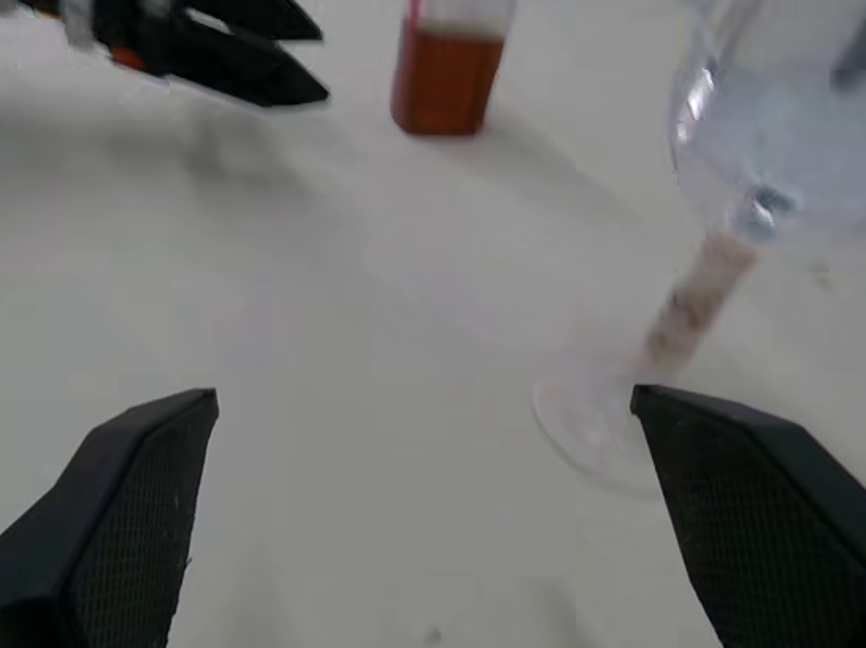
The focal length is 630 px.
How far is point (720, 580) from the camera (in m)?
0.079
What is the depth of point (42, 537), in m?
0.061
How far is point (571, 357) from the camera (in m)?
0.244
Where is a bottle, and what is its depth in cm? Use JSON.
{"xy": [459, 19], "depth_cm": 34.4}
